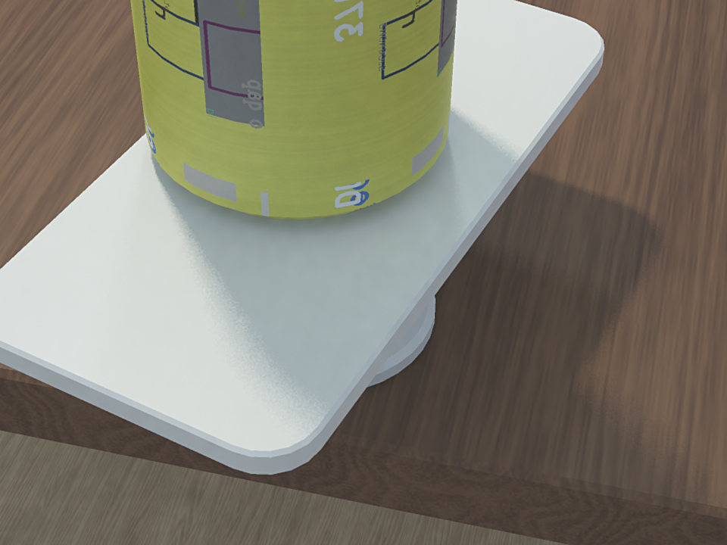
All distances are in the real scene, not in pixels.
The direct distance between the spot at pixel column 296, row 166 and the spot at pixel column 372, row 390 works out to 86 mm.
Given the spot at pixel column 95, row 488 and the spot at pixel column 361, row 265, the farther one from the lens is the spot at pixel column 95, row 488.
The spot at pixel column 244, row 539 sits 1363 mm from the camera.
